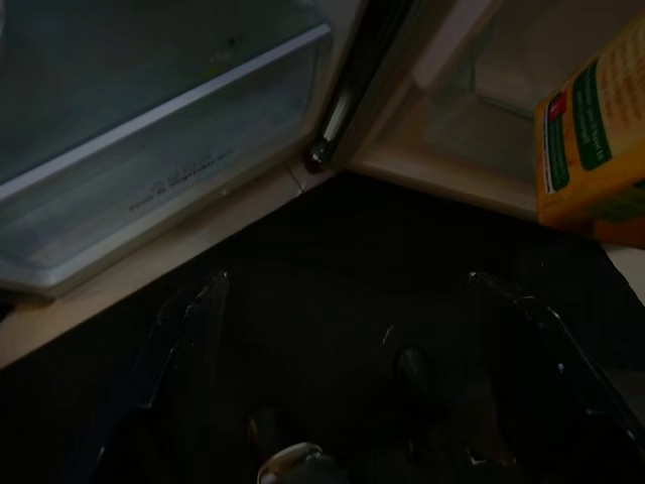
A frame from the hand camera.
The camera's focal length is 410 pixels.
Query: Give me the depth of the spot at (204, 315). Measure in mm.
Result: Close to 88 millimetres.
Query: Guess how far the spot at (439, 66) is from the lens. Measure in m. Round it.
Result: Estimated at 0.39 metres.
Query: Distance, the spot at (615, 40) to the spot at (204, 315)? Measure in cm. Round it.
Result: Approximately 23 centimetres.
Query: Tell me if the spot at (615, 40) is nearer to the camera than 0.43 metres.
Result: Yes
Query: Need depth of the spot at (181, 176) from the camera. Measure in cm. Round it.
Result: 57 centimetres.
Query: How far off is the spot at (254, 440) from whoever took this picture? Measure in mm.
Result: Around 618 millimetres.
